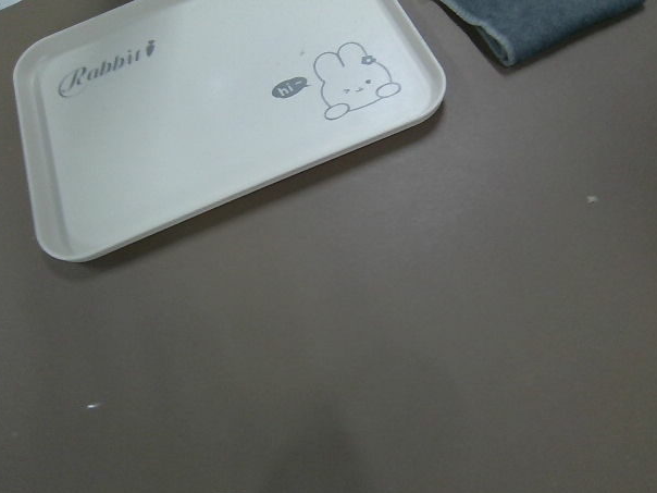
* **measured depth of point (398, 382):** 29cm
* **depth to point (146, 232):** 34cm
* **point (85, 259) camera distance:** 34cm
